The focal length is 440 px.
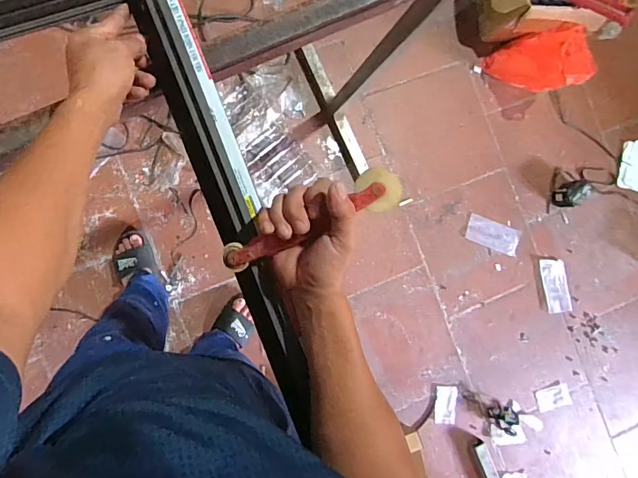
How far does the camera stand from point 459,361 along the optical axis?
5.001 ft

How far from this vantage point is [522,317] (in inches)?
61.58

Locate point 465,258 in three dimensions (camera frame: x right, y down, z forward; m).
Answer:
(0.486, 0.061, 1.512)

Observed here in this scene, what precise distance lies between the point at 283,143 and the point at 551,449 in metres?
1.367

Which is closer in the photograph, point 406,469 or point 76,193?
point 76,193

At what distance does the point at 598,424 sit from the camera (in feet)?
5.400

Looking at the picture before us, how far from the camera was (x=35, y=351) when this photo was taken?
1204 mm

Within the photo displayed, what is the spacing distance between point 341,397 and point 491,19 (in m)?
1.391

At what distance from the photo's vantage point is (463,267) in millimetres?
1512

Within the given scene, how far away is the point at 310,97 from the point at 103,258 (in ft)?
2.666

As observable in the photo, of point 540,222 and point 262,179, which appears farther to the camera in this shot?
point 540,222

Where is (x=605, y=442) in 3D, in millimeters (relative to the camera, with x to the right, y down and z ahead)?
(1002, 711, 1666)

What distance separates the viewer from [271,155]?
1372mm

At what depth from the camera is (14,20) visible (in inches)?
18.18

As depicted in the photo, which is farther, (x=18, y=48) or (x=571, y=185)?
(x=571, y=185)

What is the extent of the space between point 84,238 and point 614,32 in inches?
75.55

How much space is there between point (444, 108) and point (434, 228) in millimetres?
410

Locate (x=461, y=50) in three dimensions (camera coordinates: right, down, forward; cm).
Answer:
(47.3, -63.3, 146.8)

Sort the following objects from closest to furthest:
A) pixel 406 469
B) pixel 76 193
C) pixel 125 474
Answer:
pixel 125 474, pixel 76 193, pixel 406 469

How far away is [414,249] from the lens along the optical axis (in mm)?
1480

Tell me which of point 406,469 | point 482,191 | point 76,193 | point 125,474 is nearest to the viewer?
point 125,474

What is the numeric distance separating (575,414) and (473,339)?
18.33 inches

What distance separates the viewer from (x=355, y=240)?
1.417 metres
